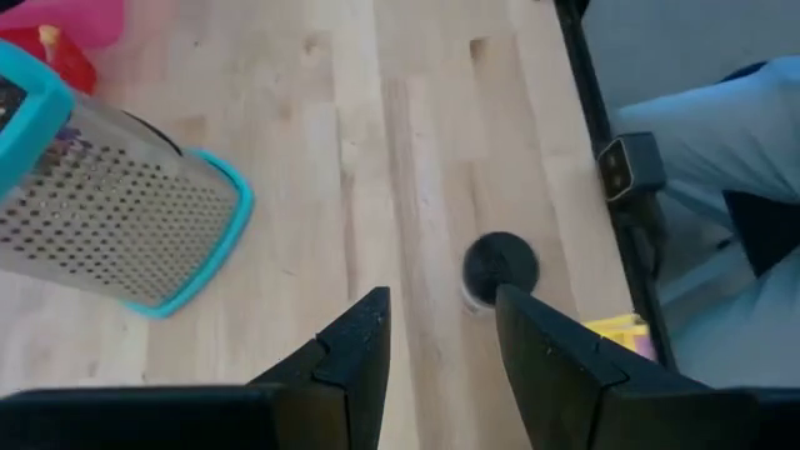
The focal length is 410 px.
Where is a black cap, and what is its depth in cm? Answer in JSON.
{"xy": [501, 265], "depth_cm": 23.6}
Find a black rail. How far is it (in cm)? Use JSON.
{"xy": [588, 86], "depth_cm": 38.2}
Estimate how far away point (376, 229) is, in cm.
36.5
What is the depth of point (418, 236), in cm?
35.9
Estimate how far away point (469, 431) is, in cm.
31.3
